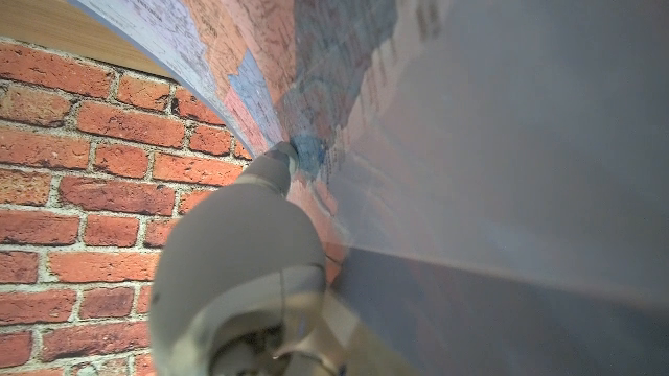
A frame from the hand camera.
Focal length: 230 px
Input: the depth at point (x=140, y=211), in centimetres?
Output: 49.7 cm.
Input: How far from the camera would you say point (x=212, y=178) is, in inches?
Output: 21.8 in.
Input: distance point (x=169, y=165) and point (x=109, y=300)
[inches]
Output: 11.0 in.
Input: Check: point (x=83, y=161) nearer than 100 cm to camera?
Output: Yes.
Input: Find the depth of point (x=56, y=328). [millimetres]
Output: 447 mm.
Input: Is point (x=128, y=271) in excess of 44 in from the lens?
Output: No.
